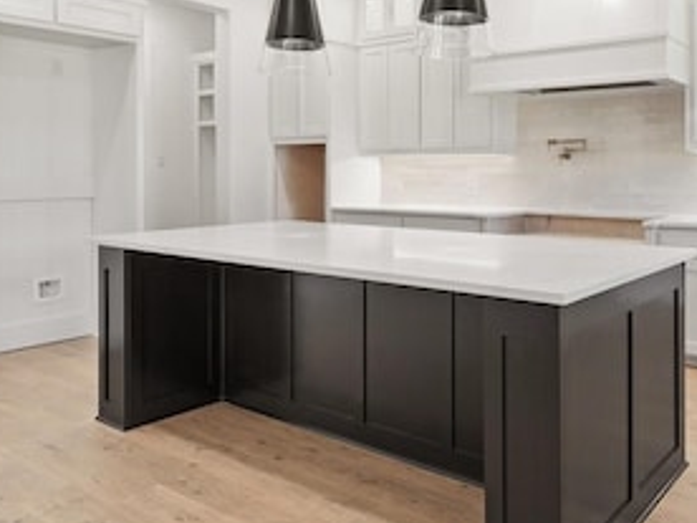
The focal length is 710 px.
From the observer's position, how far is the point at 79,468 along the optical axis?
3.23m

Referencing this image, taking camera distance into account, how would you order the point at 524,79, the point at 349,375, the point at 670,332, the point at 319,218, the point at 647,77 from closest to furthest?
the point at 670,332 < the point at 349,375 < the point at 647,77 < the point at 524,79 < the point at 319,218

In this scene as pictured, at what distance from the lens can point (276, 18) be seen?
322 centimetres

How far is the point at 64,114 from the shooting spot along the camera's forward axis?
5.35 metres

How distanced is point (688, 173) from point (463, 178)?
1939 millimetres

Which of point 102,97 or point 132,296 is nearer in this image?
point 132,296

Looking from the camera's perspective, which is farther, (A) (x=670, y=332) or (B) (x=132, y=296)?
(B) (x=132, y=296)

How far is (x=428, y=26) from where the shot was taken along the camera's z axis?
2.80 meters

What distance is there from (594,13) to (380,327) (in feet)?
8.62

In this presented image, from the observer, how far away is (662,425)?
2602mm

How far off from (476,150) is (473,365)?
3.00m

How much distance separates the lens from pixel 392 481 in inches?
114

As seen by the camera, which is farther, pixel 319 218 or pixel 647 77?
pixel 319 218

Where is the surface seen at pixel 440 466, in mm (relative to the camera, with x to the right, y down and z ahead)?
(384, 782, 2887)

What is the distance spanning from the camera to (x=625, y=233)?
4.87 metres

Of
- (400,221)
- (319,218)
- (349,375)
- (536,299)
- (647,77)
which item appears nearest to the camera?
(536,299)

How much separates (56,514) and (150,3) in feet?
17.8

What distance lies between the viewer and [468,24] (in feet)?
8.89

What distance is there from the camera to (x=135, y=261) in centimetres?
360

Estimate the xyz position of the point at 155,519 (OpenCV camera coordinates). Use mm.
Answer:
(-615, 851, 2740)

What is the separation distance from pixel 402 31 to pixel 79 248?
2906 mm

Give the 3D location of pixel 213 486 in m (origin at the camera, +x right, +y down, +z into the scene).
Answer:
(-0.47, 0.82, 2.97)

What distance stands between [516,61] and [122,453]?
3285 millimetres
